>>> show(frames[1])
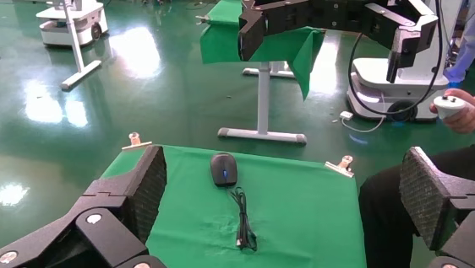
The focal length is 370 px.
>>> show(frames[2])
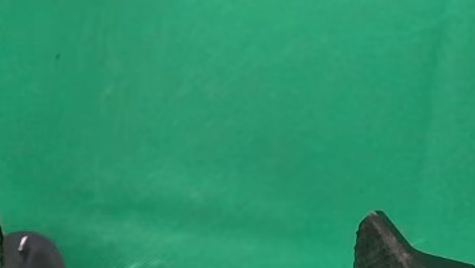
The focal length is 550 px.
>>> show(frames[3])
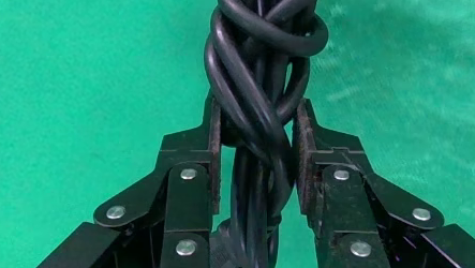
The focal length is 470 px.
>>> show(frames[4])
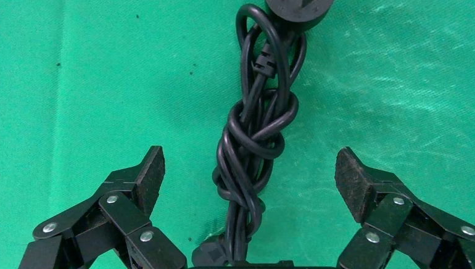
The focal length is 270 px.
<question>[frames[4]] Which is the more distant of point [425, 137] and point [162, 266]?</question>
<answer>point [425, 137]</answer>
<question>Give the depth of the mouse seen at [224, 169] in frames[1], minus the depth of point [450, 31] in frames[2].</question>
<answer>0.53 m</answer>
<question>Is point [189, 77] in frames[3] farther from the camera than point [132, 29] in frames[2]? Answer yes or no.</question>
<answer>no</answer>
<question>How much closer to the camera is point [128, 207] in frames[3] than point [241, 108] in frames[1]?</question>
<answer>2.29 m</answer>
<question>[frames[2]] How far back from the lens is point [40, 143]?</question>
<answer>approximately 0.26 m</answer>
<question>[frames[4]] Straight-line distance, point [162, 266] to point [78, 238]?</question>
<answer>approximately 0.04 m</answer>
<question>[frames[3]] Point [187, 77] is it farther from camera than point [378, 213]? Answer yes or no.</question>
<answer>yes</answer>
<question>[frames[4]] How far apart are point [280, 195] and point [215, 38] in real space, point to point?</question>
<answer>approximately 0.13 m</answer>
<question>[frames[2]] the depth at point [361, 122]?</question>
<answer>approximately 0.30 m</answer>
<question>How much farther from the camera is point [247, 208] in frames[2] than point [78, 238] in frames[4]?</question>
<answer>0.18 m</answer>
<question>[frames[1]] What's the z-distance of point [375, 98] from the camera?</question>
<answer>approximately 2.19 m</answer>
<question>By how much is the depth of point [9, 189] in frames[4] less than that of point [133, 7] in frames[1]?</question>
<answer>4.01 m</answer>
